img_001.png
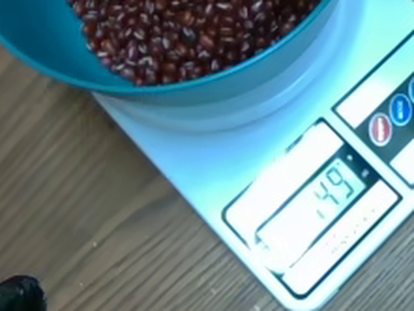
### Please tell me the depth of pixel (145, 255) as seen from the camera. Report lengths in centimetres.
31.9 cm

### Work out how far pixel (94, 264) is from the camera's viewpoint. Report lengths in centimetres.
32.4 cm

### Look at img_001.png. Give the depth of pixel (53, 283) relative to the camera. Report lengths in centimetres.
32.7 cm

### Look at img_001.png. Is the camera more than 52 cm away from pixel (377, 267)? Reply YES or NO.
NO

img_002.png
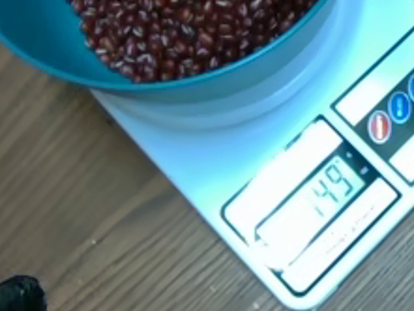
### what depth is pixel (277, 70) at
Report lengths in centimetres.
26.0 cm

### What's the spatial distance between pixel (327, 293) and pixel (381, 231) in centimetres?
3.8 cm

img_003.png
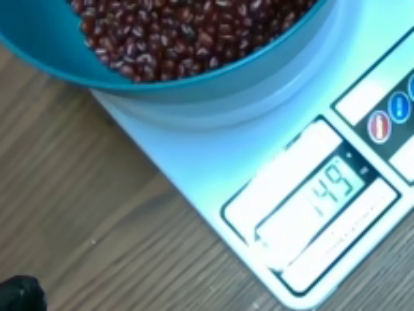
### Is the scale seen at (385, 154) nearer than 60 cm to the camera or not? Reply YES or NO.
YES

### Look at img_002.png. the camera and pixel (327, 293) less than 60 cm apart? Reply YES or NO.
YES

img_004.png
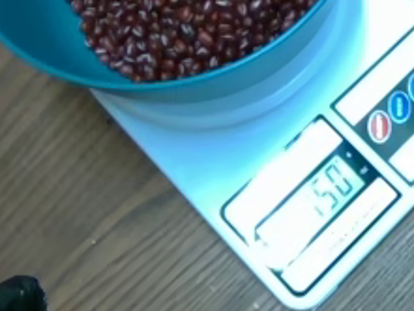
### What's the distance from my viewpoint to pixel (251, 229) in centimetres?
29.0 cm

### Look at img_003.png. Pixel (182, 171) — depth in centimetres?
30.2 cm

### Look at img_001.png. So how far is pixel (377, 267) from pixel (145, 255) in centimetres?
11.4 cm

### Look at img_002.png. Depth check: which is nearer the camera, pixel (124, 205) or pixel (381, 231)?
pixel (381, 231)

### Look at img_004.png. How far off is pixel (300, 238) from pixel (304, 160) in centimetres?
3.7 cm

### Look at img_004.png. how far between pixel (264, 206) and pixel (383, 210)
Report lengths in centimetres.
5.6 cm

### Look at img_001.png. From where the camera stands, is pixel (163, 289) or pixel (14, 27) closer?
pixel (14, 27)

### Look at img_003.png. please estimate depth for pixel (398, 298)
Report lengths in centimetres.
28.2 cm

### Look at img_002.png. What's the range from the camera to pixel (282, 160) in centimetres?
29.3 cm

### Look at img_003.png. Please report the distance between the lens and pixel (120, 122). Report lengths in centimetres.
31.6 cm

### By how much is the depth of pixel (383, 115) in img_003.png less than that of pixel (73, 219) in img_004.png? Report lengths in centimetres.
4.5 cm

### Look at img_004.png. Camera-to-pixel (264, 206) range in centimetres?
29.0 cm

